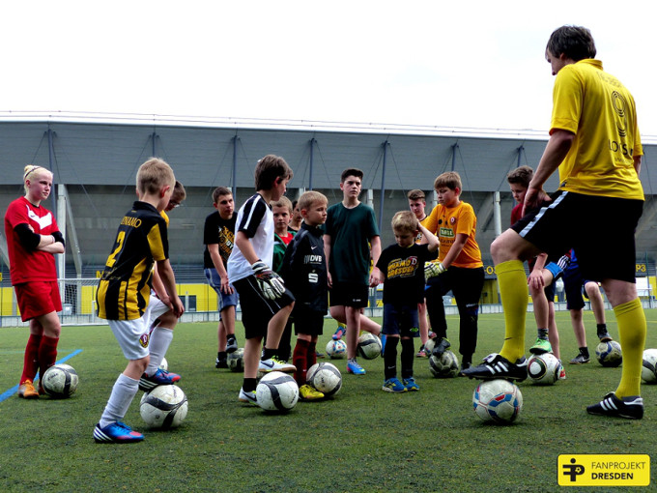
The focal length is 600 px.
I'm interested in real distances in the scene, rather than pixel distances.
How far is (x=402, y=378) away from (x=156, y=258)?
2394 millimetres

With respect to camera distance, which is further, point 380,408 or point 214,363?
point 214,363

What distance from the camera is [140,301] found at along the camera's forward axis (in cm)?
340

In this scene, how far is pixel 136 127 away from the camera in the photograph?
2972 cm

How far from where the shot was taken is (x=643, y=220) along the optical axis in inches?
1534

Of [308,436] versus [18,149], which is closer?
[308,436]

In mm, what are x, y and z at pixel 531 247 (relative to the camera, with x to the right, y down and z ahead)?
(1169, 8, 3445)

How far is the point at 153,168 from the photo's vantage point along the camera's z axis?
3584 millimetres

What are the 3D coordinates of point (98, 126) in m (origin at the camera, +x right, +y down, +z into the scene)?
(-11.39, -5.94, 29.62)

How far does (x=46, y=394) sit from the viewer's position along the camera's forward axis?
16.8ft

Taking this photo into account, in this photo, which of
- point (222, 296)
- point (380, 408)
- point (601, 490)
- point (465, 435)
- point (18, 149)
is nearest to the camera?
point (601, 490)

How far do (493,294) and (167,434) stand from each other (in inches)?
949

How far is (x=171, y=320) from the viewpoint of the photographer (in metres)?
4.34

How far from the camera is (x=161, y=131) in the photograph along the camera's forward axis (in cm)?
3031

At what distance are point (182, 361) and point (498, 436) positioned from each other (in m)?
5.43

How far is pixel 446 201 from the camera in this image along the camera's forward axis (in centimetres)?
611

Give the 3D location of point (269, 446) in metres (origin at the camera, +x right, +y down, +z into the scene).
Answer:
(-0.30, 1.01, 3.05)

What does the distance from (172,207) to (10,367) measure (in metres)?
3.36

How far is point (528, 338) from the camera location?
34.3 feet

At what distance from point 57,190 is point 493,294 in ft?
74.9

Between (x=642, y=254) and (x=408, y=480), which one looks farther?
(x=642, y=254)

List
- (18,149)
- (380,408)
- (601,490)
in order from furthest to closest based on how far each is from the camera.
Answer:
(18,149), (380,408), (601,490)

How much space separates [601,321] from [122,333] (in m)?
5.38
